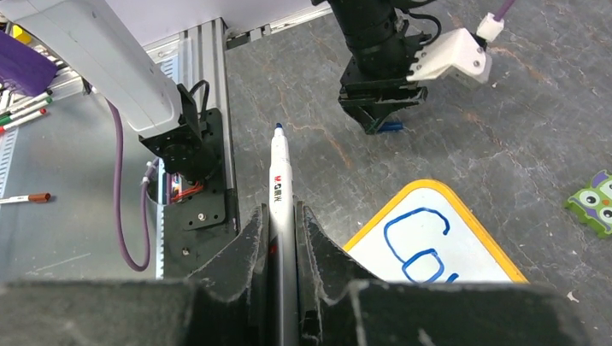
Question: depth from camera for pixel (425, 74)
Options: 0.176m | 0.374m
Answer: 0.374m

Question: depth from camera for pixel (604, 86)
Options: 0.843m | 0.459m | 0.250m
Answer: 0.459m

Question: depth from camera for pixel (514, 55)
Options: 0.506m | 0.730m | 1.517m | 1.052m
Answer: 0.506m

